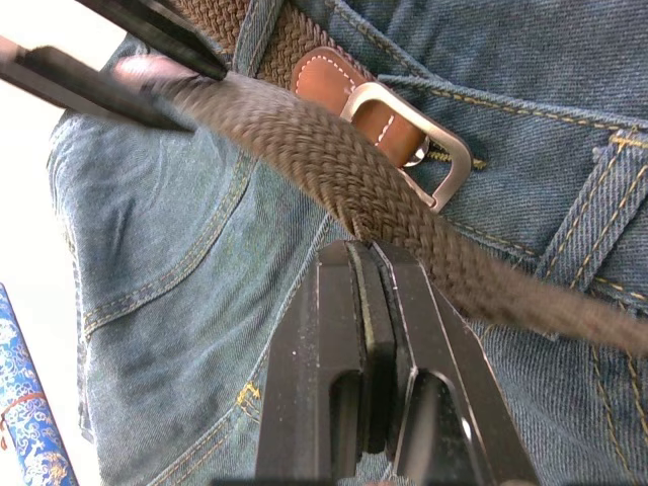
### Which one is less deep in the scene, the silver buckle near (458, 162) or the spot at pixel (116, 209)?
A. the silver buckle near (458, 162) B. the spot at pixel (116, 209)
A

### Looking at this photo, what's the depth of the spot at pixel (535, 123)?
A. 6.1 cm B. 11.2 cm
B

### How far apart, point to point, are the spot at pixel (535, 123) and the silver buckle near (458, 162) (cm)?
2.3 cm

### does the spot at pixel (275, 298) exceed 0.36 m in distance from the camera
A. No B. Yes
A

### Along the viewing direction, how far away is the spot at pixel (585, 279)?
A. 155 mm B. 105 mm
B

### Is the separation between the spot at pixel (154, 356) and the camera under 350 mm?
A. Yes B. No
A

